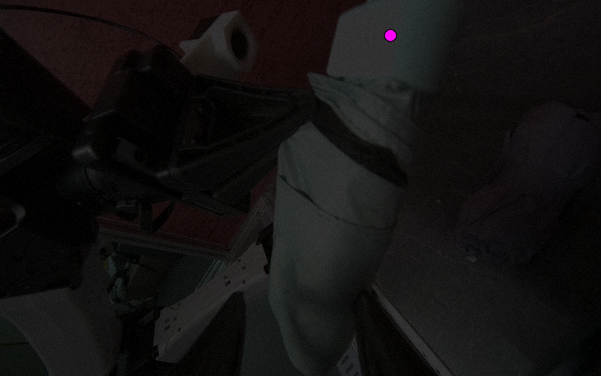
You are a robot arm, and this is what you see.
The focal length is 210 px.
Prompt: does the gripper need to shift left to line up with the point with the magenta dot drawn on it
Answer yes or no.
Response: No

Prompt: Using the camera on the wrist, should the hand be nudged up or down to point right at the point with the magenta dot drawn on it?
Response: Up, in its own frame.

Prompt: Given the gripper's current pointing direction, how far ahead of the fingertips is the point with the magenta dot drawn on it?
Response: Roughly 0.016 m.

